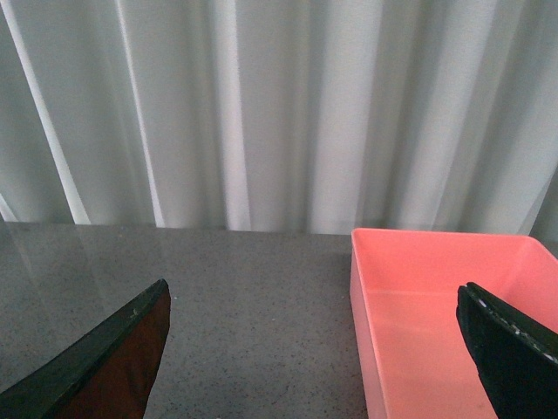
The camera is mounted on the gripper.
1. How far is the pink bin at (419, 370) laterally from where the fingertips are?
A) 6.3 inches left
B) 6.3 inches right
B) 6.3 inches right
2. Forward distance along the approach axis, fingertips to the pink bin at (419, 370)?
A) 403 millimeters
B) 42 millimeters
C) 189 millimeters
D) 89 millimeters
C) 189 millimeters
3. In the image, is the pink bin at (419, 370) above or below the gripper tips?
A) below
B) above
A) below
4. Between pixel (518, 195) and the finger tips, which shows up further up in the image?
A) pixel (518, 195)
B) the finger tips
A) pixel (518, 195)
